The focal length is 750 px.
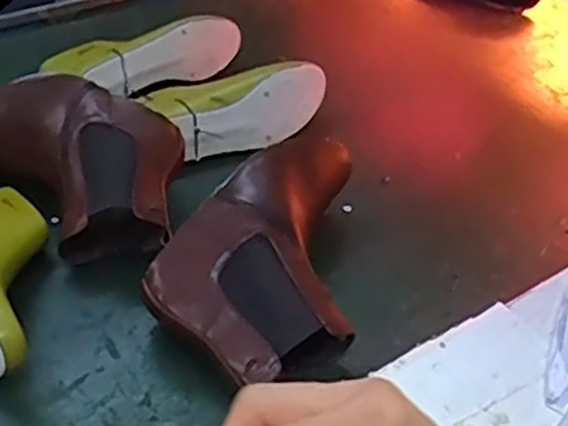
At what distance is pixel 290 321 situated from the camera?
57.5 cm

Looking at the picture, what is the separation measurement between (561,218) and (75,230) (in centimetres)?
48.7

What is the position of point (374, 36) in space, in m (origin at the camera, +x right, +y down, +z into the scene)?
(0.142, -0.277, 1.170)

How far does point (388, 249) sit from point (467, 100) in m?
0.391

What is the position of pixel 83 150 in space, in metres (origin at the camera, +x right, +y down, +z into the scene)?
(-0.182, -0.057, 0.674)

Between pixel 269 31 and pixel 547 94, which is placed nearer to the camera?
pixel 547 94

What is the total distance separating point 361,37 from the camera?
1.182 meters

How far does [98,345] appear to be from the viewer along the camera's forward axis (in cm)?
61.6

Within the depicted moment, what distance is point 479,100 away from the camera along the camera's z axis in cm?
101.7

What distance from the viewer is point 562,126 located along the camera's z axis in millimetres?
949

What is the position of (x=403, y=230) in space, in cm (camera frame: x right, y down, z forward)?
(12.1, 1.7, 75.6)

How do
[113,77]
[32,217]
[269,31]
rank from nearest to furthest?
[32,217], [113,77], [269,31]

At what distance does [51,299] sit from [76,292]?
0.075 feet

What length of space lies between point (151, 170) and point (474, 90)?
1.757 feet

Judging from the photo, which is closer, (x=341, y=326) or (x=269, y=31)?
(x=341, y=326)

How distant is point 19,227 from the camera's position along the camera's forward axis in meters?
0.660

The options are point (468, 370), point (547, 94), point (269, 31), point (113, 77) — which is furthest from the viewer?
point (269, 31)

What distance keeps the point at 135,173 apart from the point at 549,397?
1.284ft

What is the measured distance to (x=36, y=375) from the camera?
1.959ft

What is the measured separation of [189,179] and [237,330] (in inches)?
10.98

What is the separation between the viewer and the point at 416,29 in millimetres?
1149

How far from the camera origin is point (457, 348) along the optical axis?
586mm
